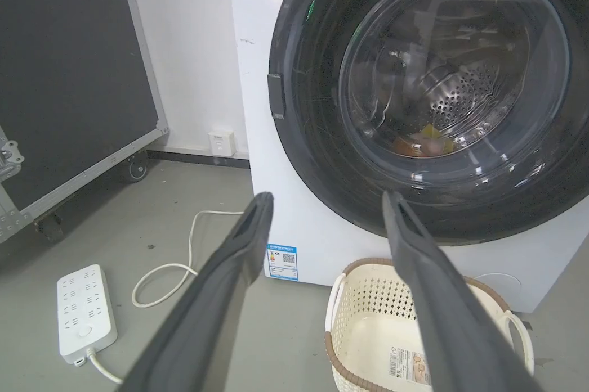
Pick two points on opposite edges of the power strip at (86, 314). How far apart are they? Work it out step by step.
Actual span: about 10.9 cm
Endpoints: (58, 321), (111, 309)
Apparent span = sqrt((111 - 58)^2 + (321 - 309)^2) = 54 px
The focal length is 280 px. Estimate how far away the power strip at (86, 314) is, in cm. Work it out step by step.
Distance from the camera = focal length * actual span / apparent span = 280 * 10.9 / 54 = 56.5 cm
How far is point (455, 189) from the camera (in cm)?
43.8
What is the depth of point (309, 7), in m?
0.33
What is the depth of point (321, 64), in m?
0.38
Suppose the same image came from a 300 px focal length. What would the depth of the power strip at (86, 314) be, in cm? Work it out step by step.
Distance from the camera = focal length * actual span / apparent span = 300 * 10.9 / 54 = 60.6 cm
